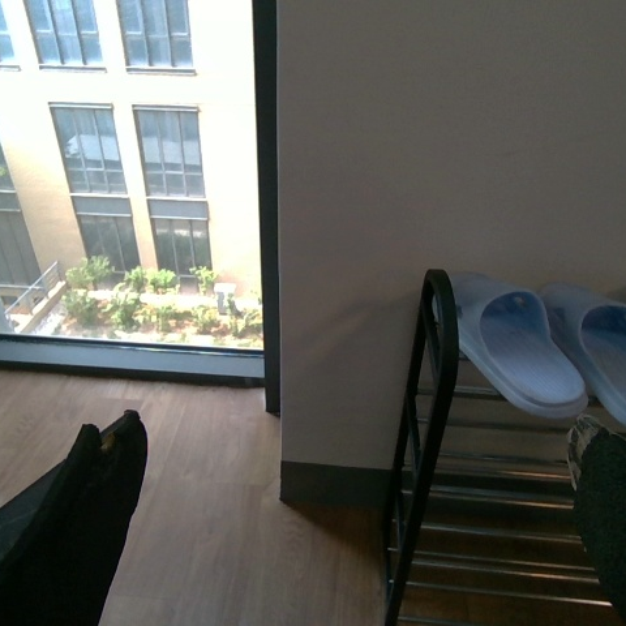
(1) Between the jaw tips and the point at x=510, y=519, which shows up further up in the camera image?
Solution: The jaw tips.
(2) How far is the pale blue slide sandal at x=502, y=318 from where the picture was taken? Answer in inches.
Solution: 20.1in.
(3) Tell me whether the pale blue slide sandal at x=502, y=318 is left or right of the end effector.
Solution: Right.
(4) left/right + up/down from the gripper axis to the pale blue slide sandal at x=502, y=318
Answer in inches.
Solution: 7.3in right, then 7.3in down.
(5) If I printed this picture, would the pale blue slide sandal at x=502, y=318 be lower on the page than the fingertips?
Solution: No.
